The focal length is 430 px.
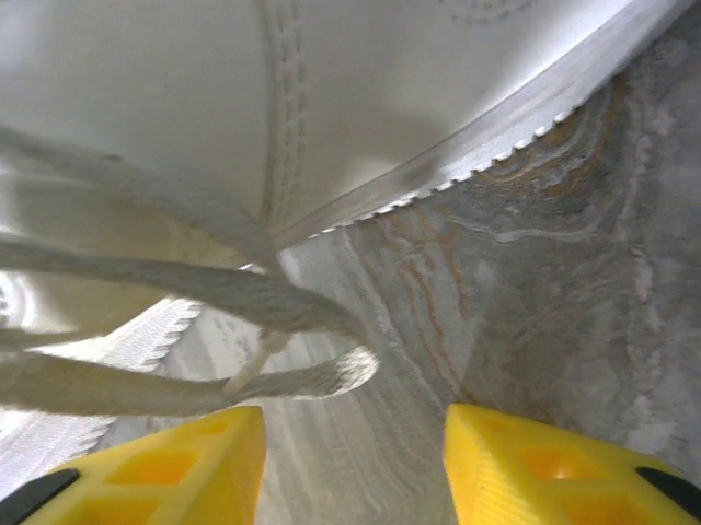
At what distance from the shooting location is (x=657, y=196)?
0.088 metres

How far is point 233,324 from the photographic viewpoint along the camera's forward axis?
0.112m

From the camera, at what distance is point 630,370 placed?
0.285 ft

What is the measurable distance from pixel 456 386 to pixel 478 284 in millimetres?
23

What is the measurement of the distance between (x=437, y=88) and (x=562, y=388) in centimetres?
6.8

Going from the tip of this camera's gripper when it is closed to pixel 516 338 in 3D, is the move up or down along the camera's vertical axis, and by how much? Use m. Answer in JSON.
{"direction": "up", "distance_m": 0.019}

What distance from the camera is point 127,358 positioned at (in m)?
0.113

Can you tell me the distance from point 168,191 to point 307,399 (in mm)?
74

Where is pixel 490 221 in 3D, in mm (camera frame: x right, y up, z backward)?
(31, 9, -97)

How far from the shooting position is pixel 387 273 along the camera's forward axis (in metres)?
0.103

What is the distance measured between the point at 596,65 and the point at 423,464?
0.088m

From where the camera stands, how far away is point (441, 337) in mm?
98

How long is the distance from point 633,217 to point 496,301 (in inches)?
1.31

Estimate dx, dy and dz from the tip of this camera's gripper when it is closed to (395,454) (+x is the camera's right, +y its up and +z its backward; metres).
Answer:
(0.009, -0.009, -0.005)

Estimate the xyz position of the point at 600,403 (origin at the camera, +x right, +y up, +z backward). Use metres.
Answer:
(0.051, -0.029, -0.088)

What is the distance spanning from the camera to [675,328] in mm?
85

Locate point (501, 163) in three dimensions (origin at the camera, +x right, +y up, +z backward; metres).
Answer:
(0.034, 0.023, -0.098)

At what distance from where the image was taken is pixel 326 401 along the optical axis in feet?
0.340

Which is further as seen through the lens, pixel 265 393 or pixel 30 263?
pixel 265 393

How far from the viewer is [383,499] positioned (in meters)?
0.098

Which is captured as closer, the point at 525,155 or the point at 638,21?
the point at 638,21

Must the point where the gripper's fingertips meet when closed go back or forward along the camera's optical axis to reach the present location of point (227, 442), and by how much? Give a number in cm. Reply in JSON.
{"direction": "back", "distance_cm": 1.9}

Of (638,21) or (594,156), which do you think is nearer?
(638,21)

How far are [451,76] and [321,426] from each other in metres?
0.082

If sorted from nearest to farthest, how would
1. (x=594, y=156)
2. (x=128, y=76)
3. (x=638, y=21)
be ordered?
(x=128, y=76) → (x=638, y=21) → (x=594, y=156)

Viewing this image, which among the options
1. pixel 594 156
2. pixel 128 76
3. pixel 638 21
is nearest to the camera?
pixel 128 76

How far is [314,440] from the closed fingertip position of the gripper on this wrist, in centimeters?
1.6
